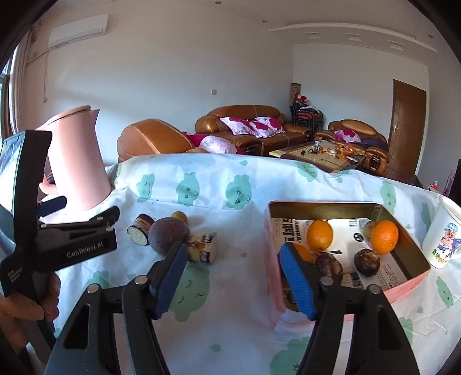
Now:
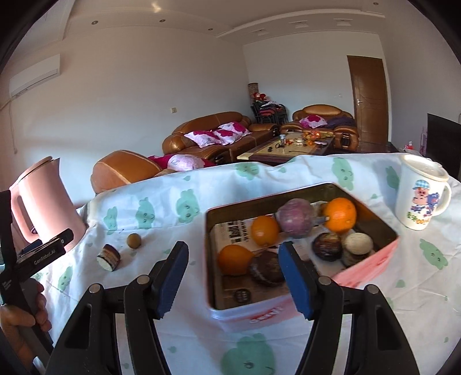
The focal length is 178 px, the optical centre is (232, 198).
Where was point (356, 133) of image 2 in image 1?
[386, 159]
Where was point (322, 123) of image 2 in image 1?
[356, 140]
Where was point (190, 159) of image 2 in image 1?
[224, 143]
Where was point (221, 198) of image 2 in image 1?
[276, 192]
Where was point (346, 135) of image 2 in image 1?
[376, 158]
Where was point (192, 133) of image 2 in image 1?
[227, 118]
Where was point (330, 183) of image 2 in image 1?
[379, 205]
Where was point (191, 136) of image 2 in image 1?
[226, 121]
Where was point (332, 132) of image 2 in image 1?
[364, 151]
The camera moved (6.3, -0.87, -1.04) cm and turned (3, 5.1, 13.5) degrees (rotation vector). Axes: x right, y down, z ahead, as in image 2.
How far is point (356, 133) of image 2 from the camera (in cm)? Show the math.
In image 1: (386, 159)
Lens distortion: too large to triangulate
Depth by eye ≈ 243.2 cm
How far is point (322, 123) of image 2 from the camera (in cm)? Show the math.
In image 1: (356, 140)
Lens distortion: too large to triangulate
Depth by eye ≈ 286.0 cm
